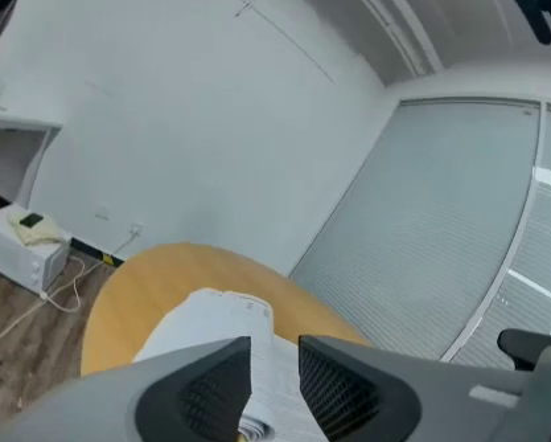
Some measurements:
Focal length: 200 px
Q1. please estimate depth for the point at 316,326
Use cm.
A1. 62cm or so.

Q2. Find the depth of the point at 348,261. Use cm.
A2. Somewhere near 116cm.

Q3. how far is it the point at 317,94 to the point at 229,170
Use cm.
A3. Around 94cm.

